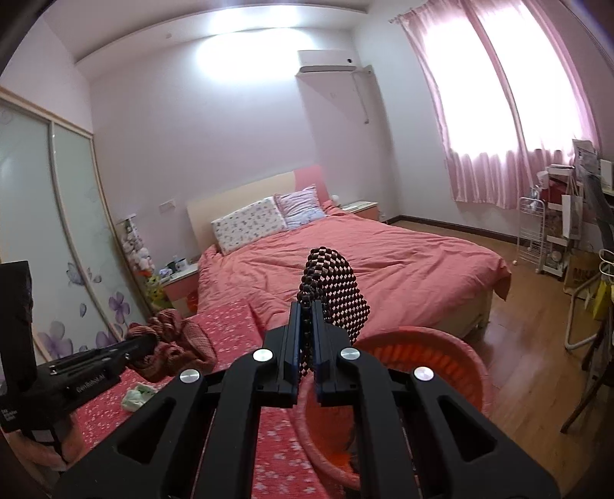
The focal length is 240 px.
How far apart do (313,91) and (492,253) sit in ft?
8.163

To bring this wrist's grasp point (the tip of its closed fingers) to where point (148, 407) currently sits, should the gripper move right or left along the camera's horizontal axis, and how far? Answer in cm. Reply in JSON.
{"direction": "left", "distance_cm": 5.0}

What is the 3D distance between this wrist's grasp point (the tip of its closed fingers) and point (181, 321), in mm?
138

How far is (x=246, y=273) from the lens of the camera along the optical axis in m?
1.498

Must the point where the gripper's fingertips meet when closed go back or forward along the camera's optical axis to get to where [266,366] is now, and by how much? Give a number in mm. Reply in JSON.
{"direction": "back", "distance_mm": 54}

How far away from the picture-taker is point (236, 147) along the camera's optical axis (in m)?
2.174

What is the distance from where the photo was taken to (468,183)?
6.139 ft

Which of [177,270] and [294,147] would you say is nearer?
[177,270]

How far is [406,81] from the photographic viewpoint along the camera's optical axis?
2028mm

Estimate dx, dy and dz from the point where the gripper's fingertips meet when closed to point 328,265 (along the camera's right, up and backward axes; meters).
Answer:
(0.013, 0.027, -0.029)

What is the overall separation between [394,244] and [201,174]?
74.16 inches

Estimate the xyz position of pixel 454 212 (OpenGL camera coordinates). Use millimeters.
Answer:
(1624, 418, -2230)

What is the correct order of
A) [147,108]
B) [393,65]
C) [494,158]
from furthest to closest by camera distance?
1. [393,65]
2. [147,108]
3. [494,158]

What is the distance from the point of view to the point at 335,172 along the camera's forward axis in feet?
8.575

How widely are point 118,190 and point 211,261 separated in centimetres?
132.9

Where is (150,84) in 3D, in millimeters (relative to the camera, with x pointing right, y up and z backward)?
(-1666, 1777, -1637)

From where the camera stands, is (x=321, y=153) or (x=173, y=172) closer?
(x=173, y=172)

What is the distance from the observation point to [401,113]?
2335mm

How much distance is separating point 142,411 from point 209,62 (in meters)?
2.924

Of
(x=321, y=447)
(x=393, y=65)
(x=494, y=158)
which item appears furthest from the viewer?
(x=393, y=65)

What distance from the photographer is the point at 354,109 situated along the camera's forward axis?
2.535 metres

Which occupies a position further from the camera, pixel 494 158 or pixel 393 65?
pixel 393 65

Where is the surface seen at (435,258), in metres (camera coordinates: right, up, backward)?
(0.585, -0.035, -0.965)

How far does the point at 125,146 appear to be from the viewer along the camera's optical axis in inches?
67.55

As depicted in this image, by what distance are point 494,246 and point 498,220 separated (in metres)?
0.267

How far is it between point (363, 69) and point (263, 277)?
117.42 inches

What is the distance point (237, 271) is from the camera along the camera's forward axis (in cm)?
157.7
